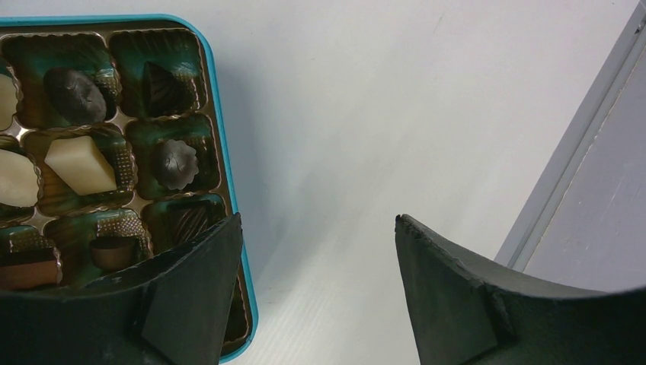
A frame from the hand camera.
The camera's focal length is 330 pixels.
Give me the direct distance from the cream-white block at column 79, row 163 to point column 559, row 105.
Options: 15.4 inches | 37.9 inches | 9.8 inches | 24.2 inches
15.4 inches
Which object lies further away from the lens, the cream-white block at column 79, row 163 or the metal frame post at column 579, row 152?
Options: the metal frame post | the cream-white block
the metal frame post
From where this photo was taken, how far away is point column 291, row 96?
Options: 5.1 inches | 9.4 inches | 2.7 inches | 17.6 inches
9.4 inches
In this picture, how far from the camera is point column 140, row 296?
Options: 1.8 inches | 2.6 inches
2.6 inches
